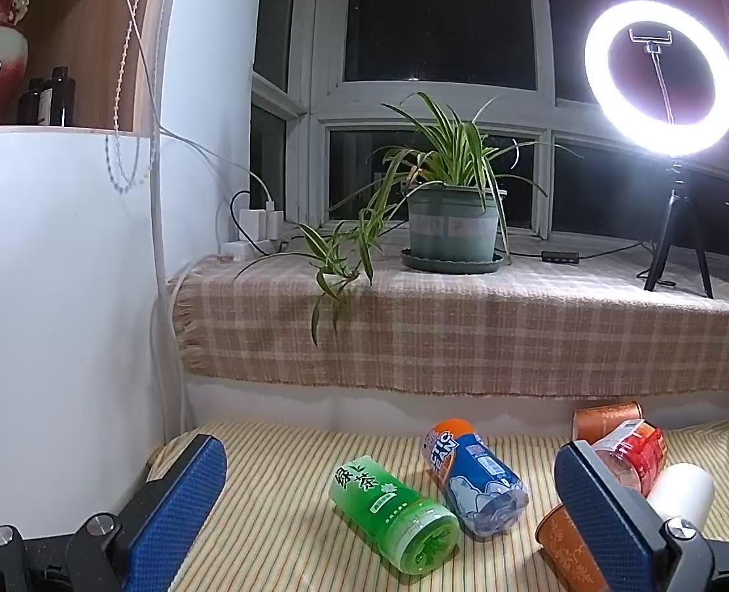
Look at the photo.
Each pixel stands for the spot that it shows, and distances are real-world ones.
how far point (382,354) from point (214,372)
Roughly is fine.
distance from point (382,354) to point (214,372) is roughly 234 millimetres
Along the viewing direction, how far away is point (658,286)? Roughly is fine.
Point (658,286) appears at a camera distance of 490 millimetres.
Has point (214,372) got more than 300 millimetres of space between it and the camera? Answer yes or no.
yes
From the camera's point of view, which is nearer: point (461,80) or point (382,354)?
Of point (461,80) and point (382,354), the lower depth value goes to point (382,354).
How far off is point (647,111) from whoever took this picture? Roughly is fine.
From the lens, point (647,111) is about 444 millimetres away.
